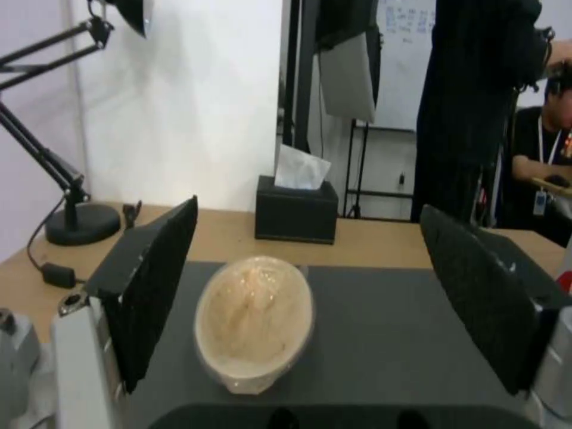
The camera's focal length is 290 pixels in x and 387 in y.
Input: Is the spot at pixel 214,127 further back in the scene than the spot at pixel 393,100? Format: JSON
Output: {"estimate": false}
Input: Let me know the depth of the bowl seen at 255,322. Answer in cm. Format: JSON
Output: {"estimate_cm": 43.6}
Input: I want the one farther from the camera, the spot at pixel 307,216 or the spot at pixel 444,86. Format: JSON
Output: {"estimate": "spot at pixel 444,86"}
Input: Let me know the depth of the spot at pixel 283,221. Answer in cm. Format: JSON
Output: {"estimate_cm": 70.2}
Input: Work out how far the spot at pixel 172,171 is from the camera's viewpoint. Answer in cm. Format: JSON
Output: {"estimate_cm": 82.3}
